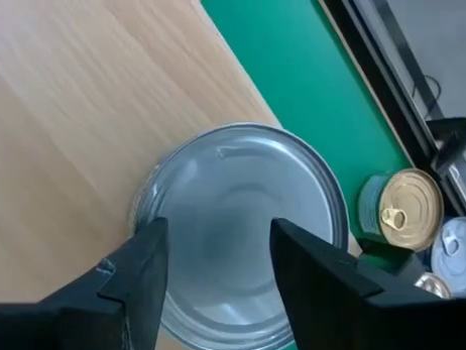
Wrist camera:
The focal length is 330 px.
| gripper-frame in-plane fingertip move to the silver tin at (461,252) | 290 mm to the right; 149 mm down |
| approach-axis distance from the jaw tips to the lid at (412,205) | 221 mm |
| lateral correction for the lid at (412,205) | Right |
